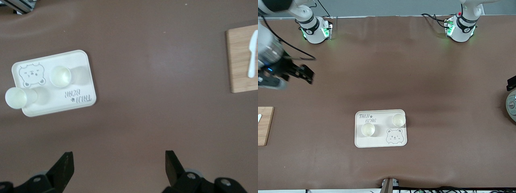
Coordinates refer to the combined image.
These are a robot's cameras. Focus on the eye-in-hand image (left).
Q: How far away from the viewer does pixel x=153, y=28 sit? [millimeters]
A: 587 mm
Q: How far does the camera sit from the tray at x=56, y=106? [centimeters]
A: 63.0 cm
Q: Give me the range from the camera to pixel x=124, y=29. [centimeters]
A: 59.2 cm
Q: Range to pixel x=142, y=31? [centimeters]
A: 59.0 cm
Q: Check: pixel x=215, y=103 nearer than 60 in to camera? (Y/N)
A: Y
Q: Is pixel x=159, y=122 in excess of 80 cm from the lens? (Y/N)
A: N
